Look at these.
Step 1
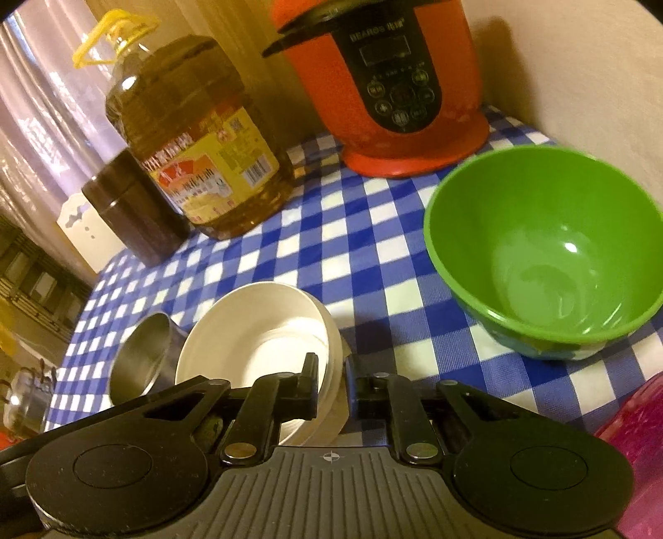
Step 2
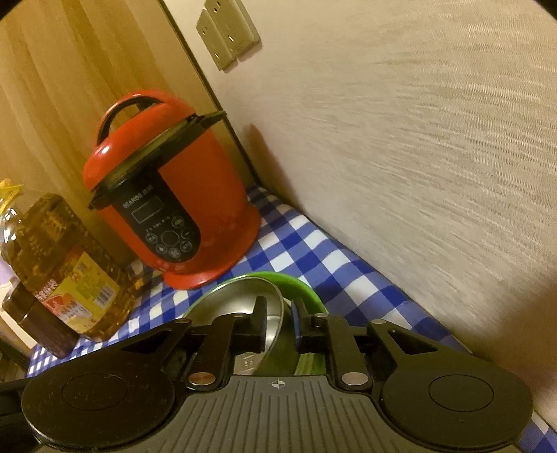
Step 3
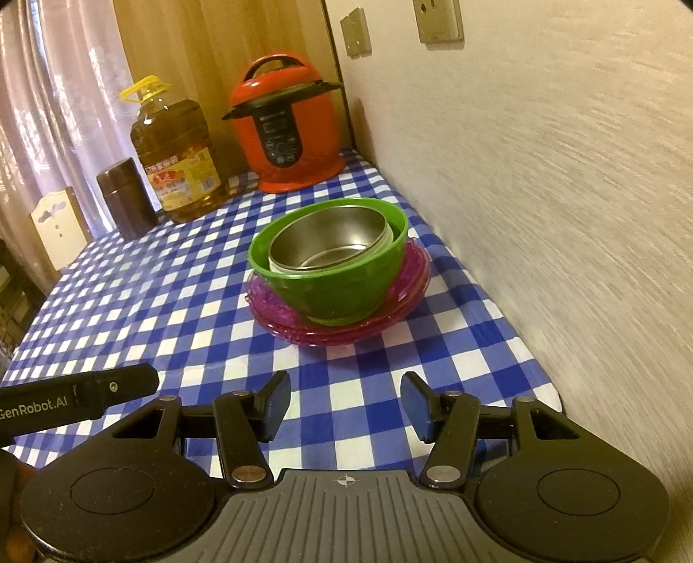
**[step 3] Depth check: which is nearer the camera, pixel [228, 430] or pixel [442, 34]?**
pixel [228, 430]

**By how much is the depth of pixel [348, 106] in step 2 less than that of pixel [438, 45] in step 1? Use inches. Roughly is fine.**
2

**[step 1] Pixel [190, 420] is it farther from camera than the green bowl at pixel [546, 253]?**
No.

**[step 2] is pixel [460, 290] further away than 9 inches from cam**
No.

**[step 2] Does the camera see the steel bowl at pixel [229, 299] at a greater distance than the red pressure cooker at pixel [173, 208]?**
No.

